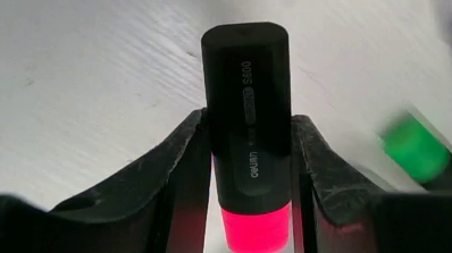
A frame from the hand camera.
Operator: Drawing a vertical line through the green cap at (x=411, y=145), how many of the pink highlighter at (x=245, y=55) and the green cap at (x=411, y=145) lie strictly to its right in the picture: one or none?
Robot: None
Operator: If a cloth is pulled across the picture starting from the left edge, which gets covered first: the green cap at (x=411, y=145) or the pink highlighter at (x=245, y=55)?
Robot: The pink highlighter
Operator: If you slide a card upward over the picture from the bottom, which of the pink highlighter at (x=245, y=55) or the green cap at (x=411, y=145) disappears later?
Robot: The pink highlighter
